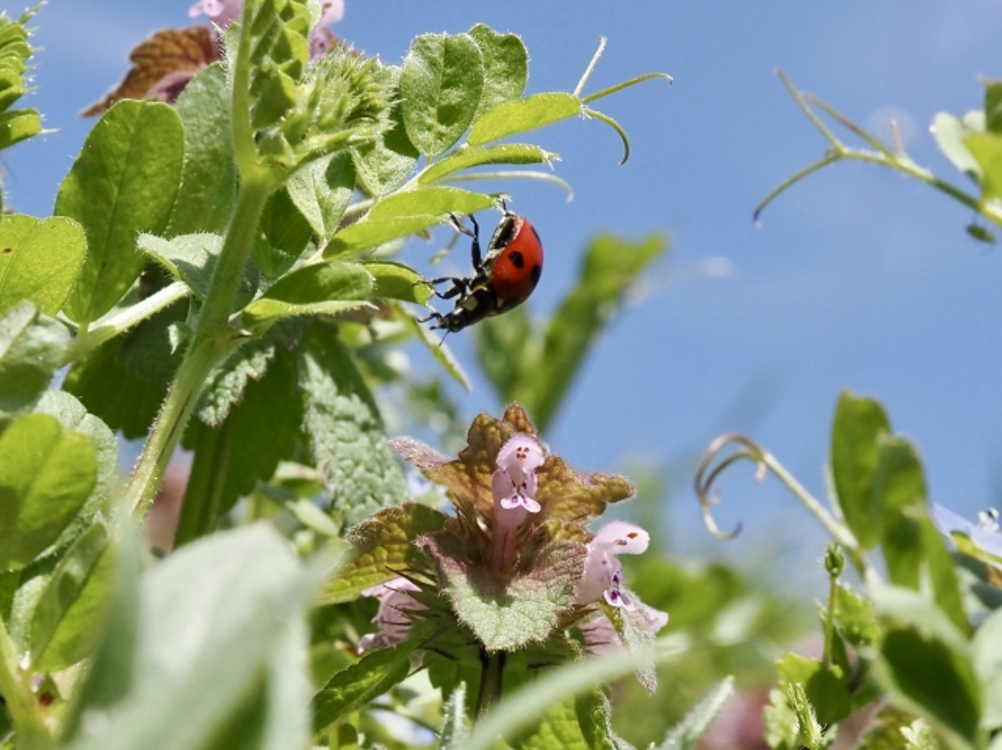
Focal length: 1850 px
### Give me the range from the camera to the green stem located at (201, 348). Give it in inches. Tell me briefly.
3.9 inches.

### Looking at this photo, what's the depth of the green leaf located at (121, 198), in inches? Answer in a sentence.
I'd estimate 4.2 inches.

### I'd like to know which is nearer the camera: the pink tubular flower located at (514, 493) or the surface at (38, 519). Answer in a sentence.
It's the surface at (38, 519).

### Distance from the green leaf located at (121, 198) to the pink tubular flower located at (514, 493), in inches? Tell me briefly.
roughly 1.1 inches

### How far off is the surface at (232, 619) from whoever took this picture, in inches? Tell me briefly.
Approximately 2.6 inches.

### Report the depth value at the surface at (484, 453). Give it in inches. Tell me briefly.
Approximately 4.5 inches.

